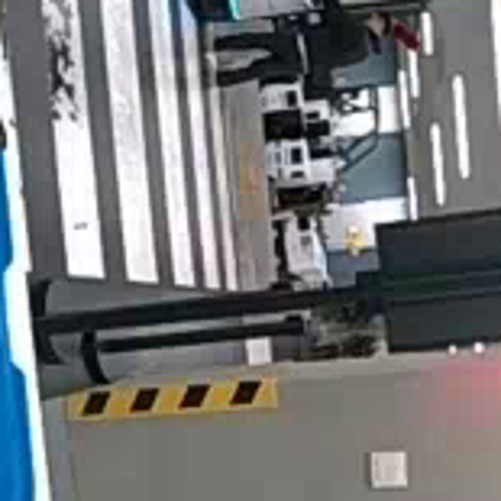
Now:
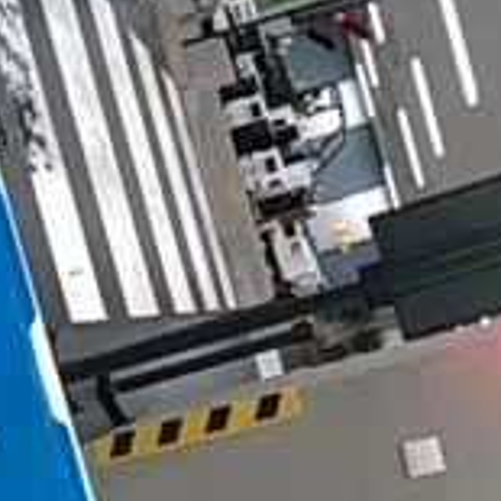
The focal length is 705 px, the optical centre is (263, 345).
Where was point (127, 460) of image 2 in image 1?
[98, 420]
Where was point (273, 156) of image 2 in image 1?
[300, 147]
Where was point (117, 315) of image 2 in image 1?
[115, 276]
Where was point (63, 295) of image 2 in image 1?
[63, 246]
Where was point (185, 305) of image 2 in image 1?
[185, 278]
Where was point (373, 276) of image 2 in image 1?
[370, 283]
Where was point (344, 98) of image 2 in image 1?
[381, 103]
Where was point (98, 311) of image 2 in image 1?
[96, 269]
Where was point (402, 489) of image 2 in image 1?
[361, 497]
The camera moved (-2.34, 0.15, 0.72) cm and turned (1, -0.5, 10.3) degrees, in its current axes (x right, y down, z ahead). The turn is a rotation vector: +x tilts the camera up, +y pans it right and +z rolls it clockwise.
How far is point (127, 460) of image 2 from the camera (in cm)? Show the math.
Match in image 1: (98, 420)
Lens distortion: small
With the camera's turn undone = (98, 420) rotated by (-1, 0.5, -10.3) degrees = (121, 460)
Parallax in x = 121 - 127 = -6 px, too small to triangulate
Depth ~ 263.0 cm
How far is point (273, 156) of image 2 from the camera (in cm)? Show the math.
Match in image 1: (300, 147)
Lens distortion: small
With the camera's turn undone = (300, 147) rotated by (-1, 0.5, -10.3) degrees = (271, 156)
Parallax in x = 271 - 273 = -2 px, too small to triangulate
Depth ~ 985.1 cm
